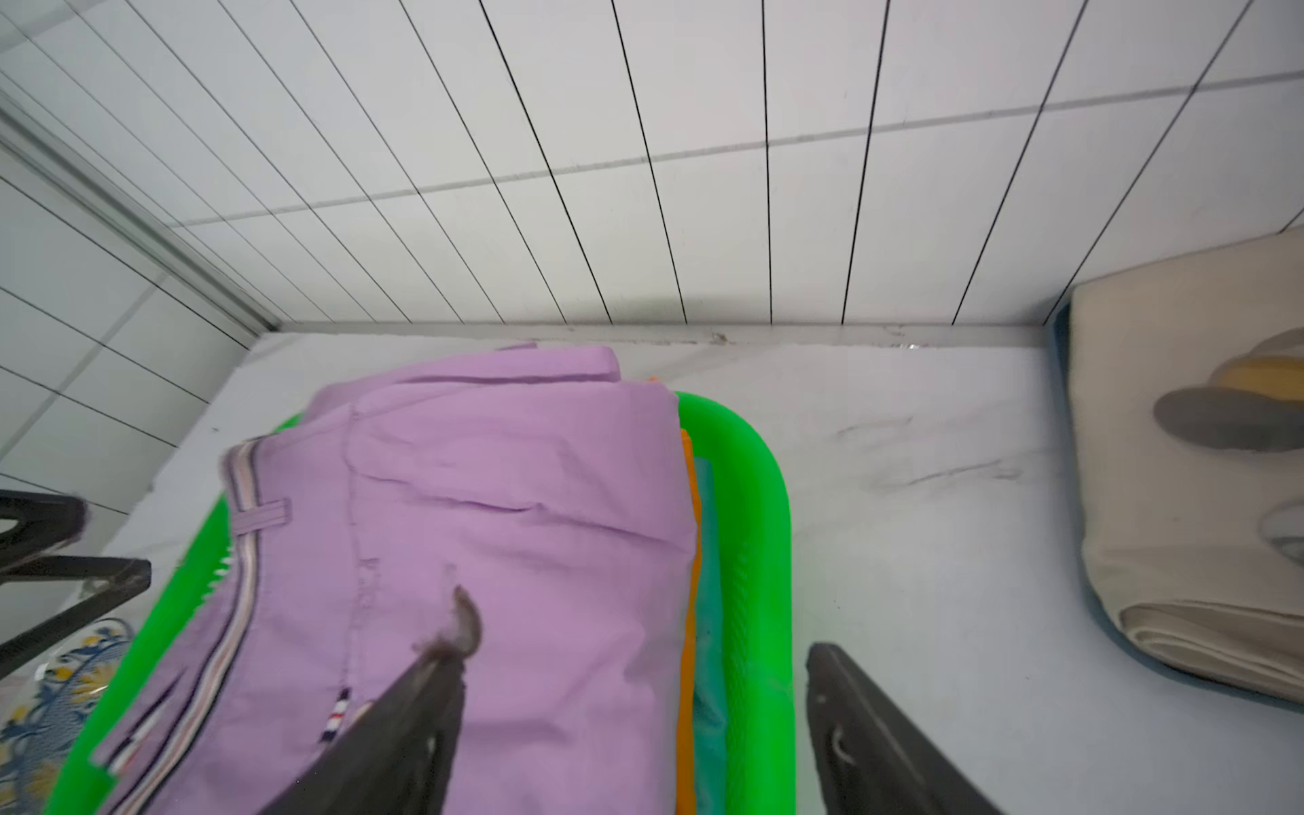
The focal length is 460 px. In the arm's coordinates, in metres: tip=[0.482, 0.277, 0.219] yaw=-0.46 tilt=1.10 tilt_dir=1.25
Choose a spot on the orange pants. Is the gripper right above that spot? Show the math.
Orange pants: pixel (687, 635)
Spot straight below the gripper: (724, 718)
Gap right in the picture ≈ -0.010 m
Gap up in the picture ≈ 0.026 m
Picture right, in the arm's axes = (cos(yaw), sin(yaw)) = (cos(-0.46), sin(-0.46)) = (0.896, -0.444)
Picture up, in the arm's axes = (-sin(yaw), cos(yaw)) = (0.444, 0.896)
Move = gap right · picture right + gap up · picture up = -0.010 · (0.896, -0.444) + 0.026 · (0.444, 0.896) = (0.003, 0.028) m
Goal = tip + move = (0.482, 0.277) + (0.003, 0.028) = (0.485, 0.305) m
Distance to move = √(0.003² + 0.028²) = 0.028 m
Lined up (within 0.02 m)? 0.028 ≥ 0.02, so no
